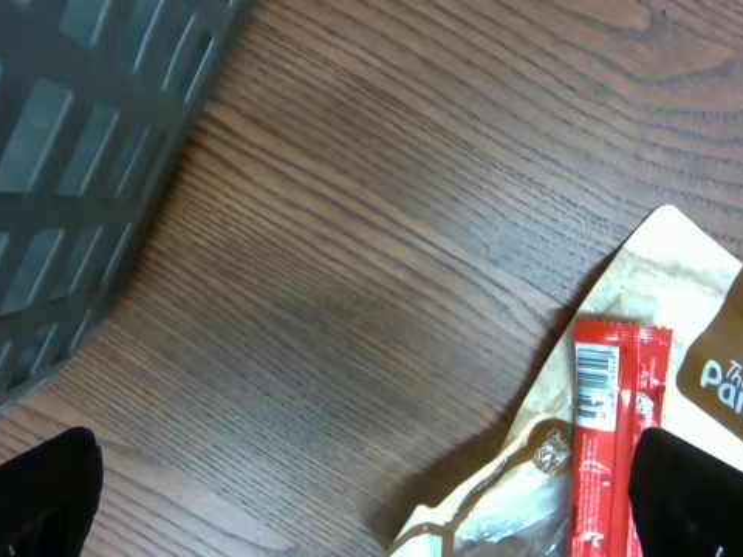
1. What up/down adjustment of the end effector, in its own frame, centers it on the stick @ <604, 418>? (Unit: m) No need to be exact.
down: 0.06
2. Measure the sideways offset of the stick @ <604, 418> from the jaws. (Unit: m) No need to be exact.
right: 0.10
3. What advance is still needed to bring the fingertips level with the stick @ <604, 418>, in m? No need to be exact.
0.08
